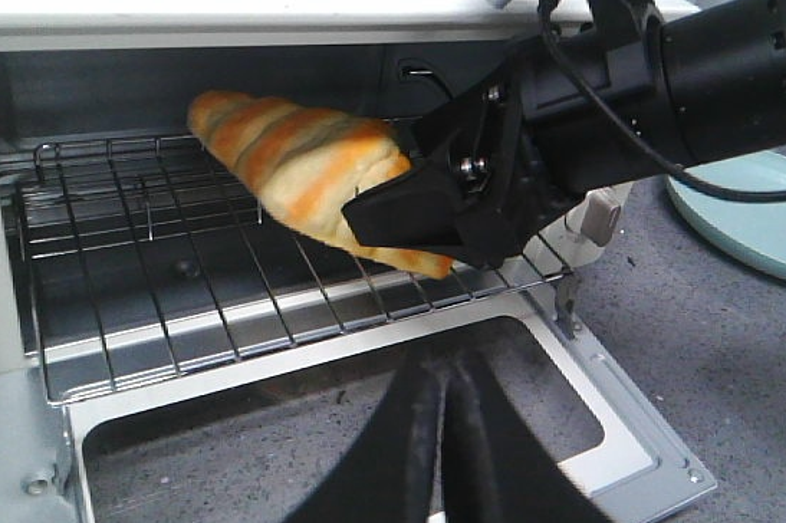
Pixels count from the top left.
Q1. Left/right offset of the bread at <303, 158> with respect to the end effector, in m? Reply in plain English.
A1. The lateral move that lines the hand up with the bread at <303, 158> is 0.06 m to the left.

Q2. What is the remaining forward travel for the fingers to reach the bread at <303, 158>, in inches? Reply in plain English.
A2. Counting only the direction the gripper points, the bread at <303, 158> is ahead of the jaw tips by 9 in.

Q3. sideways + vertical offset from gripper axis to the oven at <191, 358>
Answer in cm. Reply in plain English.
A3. To line the gripper up with the oven at <191, 358> in its own frame, it should move 11 cm to the left and 11 cm down.

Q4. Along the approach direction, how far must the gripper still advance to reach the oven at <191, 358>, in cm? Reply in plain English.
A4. Depth-wise, along the approach, the oven at <191, 358> lies in front of the fingers by 18 cm.

